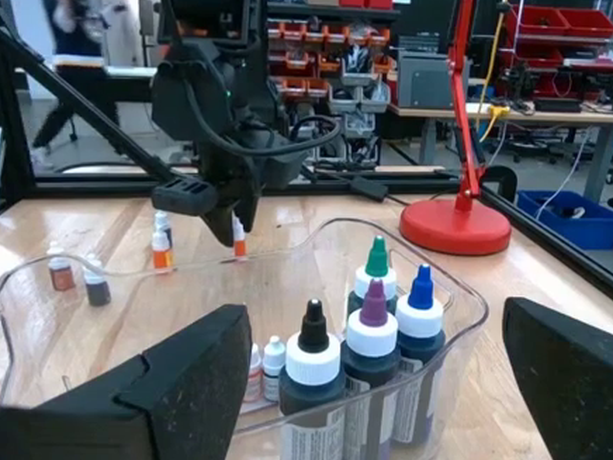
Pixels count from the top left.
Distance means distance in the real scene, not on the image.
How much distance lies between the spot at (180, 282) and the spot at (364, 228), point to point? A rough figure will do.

26 cm

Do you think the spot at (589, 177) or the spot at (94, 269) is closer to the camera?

the spot at (94, 269)

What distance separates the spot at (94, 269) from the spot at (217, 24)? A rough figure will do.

28 cm

